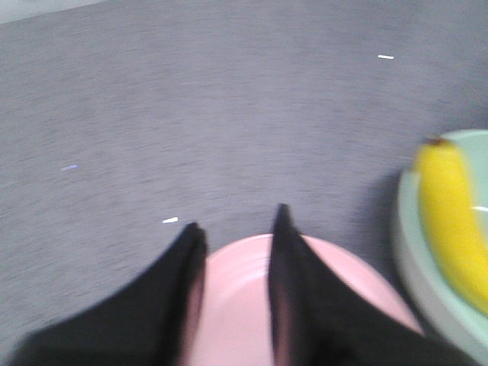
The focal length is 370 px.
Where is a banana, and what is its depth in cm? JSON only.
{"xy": [454, 235], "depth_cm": 27.2}
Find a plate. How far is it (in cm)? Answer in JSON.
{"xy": [234, 327], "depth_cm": 30.1}
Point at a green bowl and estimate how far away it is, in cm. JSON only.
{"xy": [463, 325], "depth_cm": 25.1}
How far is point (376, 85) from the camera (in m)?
0.479
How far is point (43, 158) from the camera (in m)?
0.384
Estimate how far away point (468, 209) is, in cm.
27.7
